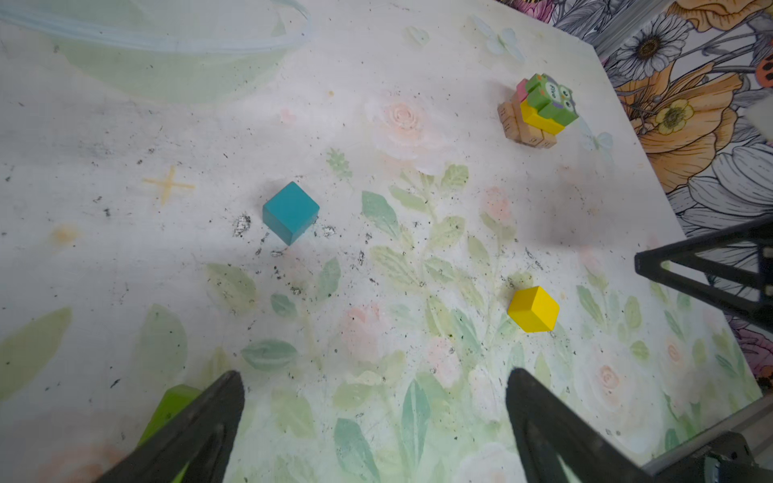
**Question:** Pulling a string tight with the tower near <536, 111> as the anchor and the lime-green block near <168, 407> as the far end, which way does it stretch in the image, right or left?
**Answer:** Left

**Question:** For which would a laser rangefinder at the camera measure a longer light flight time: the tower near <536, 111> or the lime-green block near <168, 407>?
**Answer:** The tower

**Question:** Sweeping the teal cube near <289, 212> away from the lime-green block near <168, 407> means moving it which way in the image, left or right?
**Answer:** Right

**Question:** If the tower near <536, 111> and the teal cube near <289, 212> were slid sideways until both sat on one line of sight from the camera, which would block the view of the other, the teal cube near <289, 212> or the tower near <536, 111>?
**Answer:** The teal cube

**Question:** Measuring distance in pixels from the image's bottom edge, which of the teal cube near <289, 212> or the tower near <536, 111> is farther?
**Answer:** The tower

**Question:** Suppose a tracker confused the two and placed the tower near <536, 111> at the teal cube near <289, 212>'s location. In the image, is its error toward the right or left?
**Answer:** Left

